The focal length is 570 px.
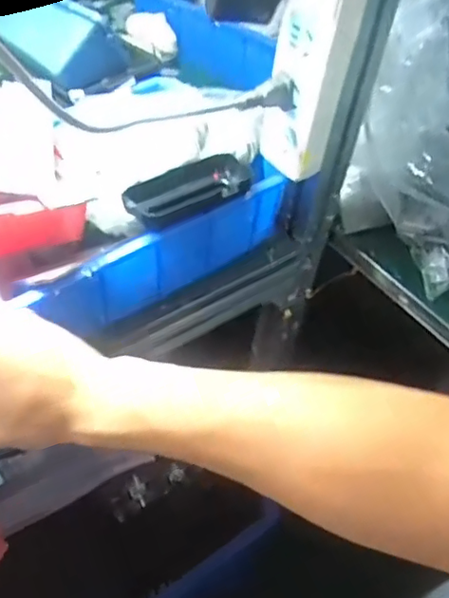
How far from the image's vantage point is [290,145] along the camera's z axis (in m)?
0.490

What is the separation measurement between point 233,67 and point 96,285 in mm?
432

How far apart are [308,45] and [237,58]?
1.087 ft

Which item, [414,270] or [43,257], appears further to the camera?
[414,270]

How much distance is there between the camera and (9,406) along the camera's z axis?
32.2 cm

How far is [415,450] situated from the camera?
0.823ft

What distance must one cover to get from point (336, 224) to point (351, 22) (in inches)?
9.27

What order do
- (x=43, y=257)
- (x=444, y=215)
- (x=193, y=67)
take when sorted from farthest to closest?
(x=193, y=67)
(x=444, y=215)
(x=43, y=257)

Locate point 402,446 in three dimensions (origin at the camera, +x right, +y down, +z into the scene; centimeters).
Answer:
(7.9, 6.6, 25.4)

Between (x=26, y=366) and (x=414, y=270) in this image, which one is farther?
(x=414, y=270)

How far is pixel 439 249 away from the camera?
1.836 feet

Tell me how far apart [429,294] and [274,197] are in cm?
17.6

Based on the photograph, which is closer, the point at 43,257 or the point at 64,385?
the point at 64,385

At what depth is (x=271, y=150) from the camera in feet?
1.685

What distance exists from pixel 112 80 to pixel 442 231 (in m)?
0.359

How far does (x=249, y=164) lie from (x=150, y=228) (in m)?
0.123

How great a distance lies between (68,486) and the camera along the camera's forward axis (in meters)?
0.756

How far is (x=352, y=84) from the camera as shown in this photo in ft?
1.535

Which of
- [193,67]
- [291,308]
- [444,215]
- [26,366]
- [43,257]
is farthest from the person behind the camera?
[193,67]

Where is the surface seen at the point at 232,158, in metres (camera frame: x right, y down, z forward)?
(0.006, -0.123, 0.508)

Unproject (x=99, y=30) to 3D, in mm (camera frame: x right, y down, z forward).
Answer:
(-116, -247, 538)

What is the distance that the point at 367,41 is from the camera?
1.449 ft

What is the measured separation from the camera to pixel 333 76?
17.32 inches
